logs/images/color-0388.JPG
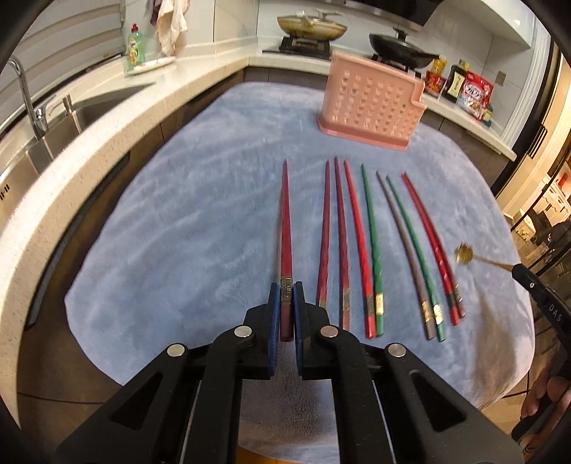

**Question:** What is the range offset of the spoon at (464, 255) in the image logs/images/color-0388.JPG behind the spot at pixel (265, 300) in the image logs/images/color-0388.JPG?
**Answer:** 5.8 cm

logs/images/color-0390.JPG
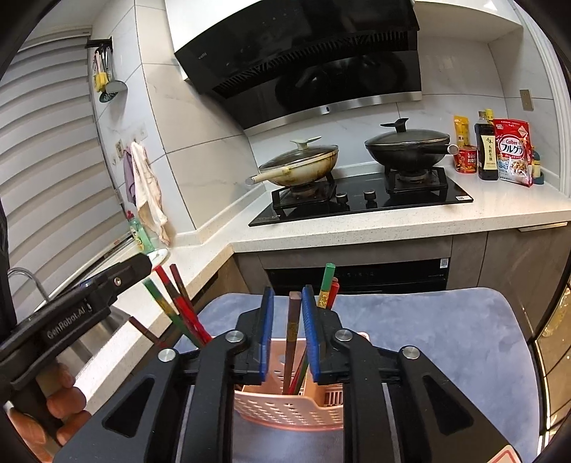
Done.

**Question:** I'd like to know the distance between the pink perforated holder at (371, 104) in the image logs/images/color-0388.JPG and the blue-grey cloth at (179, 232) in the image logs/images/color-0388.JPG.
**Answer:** 34.6 cm

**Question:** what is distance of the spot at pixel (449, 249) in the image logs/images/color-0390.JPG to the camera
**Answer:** 48.9 cm

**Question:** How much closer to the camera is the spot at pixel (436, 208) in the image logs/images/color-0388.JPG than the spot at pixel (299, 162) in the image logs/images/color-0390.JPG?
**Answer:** 43.0 cm

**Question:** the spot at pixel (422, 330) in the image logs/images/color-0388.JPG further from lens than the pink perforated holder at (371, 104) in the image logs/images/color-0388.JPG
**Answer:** No

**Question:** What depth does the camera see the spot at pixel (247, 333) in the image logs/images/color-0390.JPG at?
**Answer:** 8.3 cm

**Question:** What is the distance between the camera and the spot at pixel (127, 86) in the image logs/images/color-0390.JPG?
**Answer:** 53.7 cm

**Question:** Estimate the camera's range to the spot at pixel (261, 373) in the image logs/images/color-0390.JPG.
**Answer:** 6.6 cm

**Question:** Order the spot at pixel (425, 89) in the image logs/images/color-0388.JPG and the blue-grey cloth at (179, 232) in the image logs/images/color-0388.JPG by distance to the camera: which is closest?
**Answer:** The blue-grey cloth at (179, 232) in the image logs/images/color-0388.JPG

